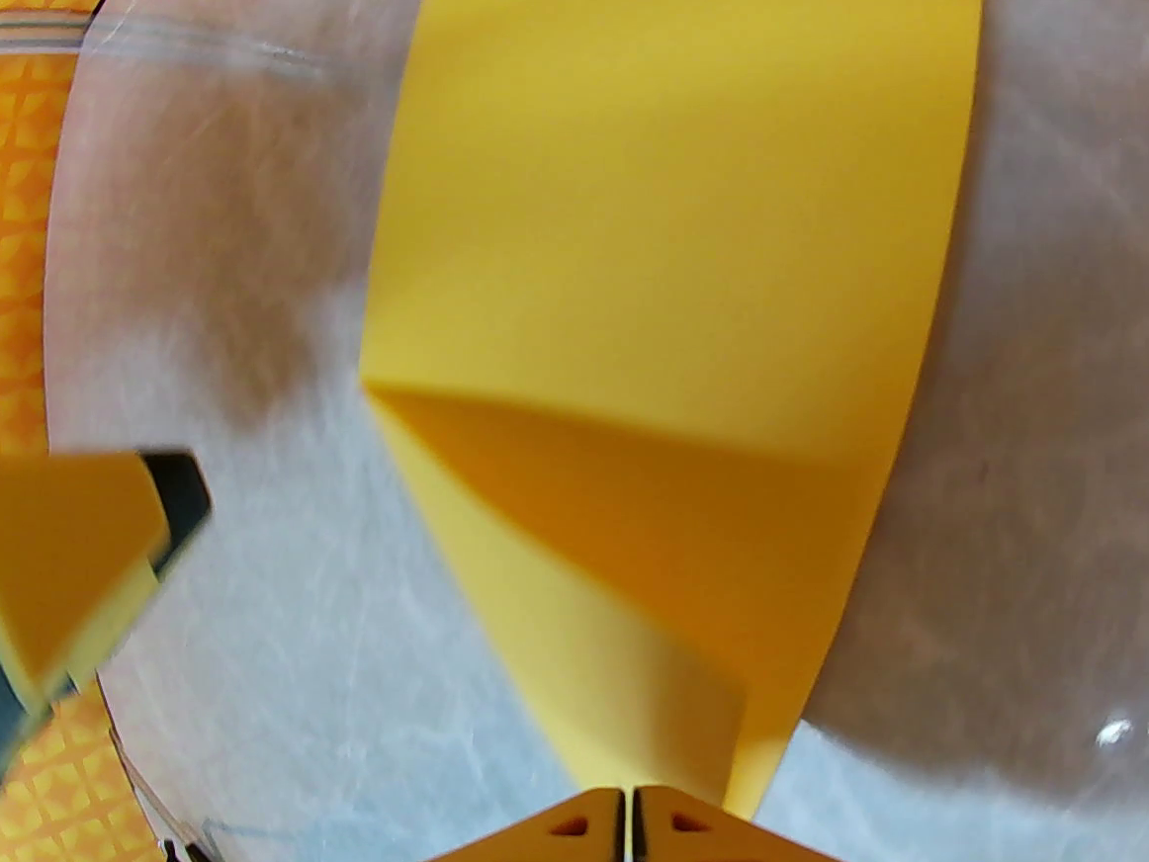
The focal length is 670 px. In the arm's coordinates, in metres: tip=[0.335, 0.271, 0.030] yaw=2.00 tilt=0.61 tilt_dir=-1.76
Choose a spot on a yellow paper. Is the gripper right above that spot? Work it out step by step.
Yellow paper: pixel (668, 198)
Going straight down, the gripper lands at: (695, 720)
Gap right in the image: about -0.005 m
Gap up in the image: about 0.088 m
Image right, in the arm's axes = (cos(yaw), sin(yaw)) = (cos(2.00), sin(2.00)) = (-0.416, 0.909)
Image up, in the arm's axes = (-sin(yaw), cos(yaw)) = (-0.909, -0.416)
Move = gap right * image right + gap up * image up = -0.005 * (-0.416, 0.909) + 0.088 * (-0.909, -0.416) = (-0.078, -0.041) m
New position = tip + move = (0.335, 0.271) + (-0.078, -0.041) = (0.257, 0.230) m
Length of the move = sqrt((-0.078)^2 + (-0.041)^2) = 0.088 m
Lined up (within 0.02 m)? 0.088 >= 0.02, so no
